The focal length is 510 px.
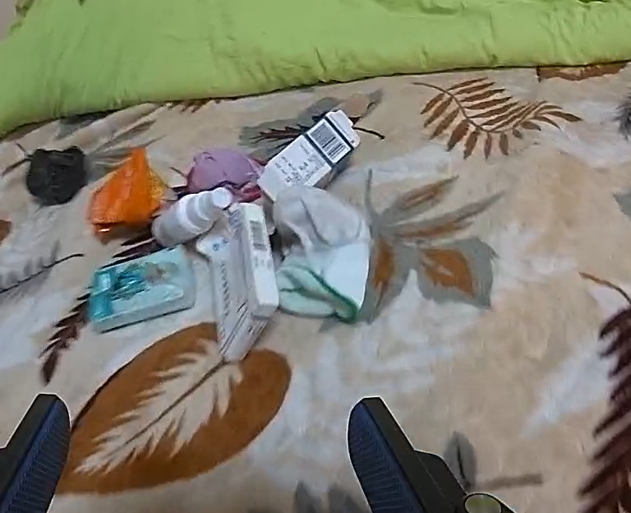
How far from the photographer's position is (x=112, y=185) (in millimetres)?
396

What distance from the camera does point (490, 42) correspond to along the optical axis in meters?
0.50

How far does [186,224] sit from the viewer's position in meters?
0.36

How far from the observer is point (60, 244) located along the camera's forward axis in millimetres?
425

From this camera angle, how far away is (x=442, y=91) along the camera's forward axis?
498 millimetres

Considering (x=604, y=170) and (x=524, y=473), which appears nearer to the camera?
(x=524, y=473)

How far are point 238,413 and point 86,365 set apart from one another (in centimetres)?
12.5

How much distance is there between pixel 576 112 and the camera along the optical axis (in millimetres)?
424

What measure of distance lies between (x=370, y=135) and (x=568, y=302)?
0.25 metres

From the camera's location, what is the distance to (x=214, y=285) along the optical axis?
1.197 feet

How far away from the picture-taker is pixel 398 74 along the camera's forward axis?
1.776 ft

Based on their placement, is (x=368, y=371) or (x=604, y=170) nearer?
(x=368, y=371)

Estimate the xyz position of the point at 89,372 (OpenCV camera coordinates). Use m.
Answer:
(-0.154, 0.081, 0.316)

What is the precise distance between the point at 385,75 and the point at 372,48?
0.03m

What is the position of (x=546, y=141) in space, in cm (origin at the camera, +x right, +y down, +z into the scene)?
(18.9, -9.0, 36.9)

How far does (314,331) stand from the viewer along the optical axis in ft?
1.03

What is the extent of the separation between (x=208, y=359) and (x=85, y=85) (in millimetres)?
479

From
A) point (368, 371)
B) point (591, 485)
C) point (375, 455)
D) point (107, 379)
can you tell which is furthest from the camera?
point (107, 379)

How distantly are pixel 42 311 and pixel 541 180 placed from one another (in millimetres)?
405

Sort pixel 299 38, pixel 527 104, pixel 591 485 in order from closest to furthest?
1. pixel 591 485
2. pixel 527 104
3. pixel 299 38

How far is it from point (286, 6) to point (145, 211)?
0.34 meters

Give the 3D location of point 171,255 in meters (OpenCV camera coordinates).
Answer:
(-0.108, -0.001, 0.368)

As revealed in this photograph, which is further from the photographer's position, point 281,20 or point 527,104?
point 281,20
